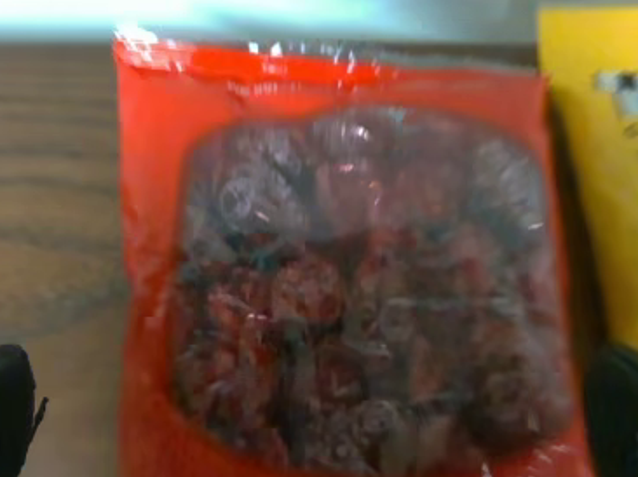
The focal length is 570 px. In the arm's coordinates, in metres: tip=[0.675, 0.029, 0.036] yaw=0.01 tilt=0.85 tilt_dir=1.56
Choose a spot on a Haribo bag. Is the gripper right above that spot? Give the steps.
Haribo bag: at (349, 369)
Where the gripper would land: (298, 392)
Offset right in the image ≈ 0.009 m
Offset up in the image ≈ 0.004 m
Image right, in the arm's axes = (cos(yaw), sin(yaw)) = (cos(0.01), sin(0.01)) = (1.000, 0.010)
Image up, in the arm's axes = (-sin(yaw), cos(yaw)) = (-0.010, 1.000)
Move = offset right × image right + offset up × image up = 0.009 × (1.000, 0.010) + 0.004 × (-0.010, 1.000) = (0.009, 0.004) m
Target = tip + move = (0.675, 0.029) + (0.009, 0.004) = (0.684, 0.033) m
Length of the move = √(0.009² + 0.004²) = 0.010 m
Lined up (within 0.02 m)? 0.010 < 0.02, so yes
